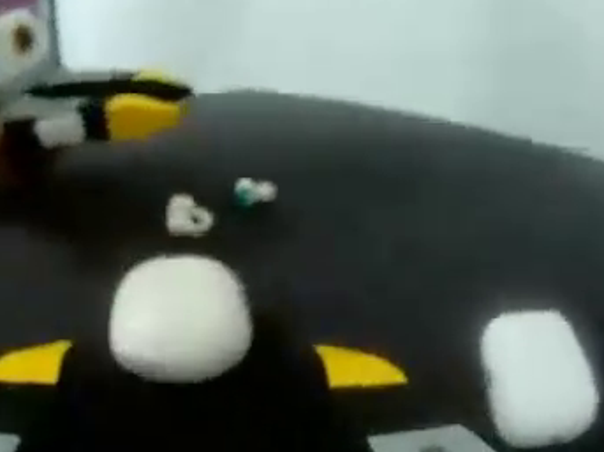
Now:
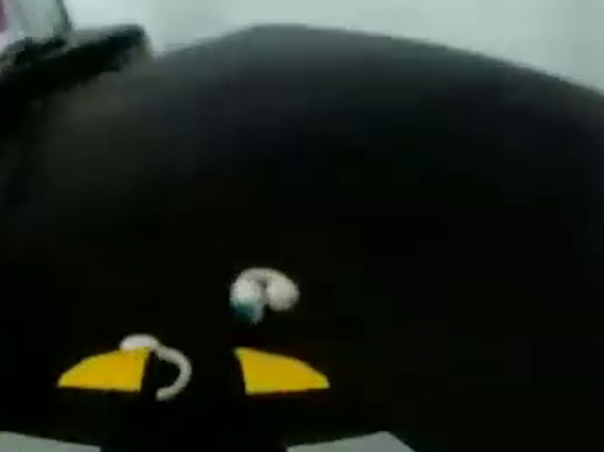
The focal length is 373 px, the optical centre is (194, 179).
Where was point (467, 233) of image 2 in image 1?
[382, 182]
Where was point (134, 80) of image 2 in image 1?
hidden
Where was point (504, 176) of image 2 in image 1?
[413, 164]
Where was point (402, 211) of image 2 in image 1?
[339, 173]
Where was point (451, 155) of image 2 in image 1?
[377, 155]
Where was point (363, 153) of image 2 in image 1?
[316, 152]
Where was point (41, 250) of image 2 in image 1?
[88, 184]
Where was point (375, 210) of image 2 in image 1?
[322, 172]
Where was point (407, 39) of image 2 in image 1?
[362, 104]
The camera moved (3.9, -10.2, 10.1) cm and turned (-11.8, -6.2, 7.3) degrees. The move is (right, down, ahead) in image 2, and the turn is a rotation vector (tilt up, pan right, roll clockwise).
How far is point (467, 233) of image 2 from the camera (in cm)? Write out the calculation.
In image 1: (382, 182)
Lens distortion: too large to triangulate
Estimated depth ≈ 15.2 cm
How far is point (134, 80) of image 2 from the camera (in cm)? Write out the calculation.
In image 1: hidden, so can't triangulate
Estimated depth ≈ 55.1 cm
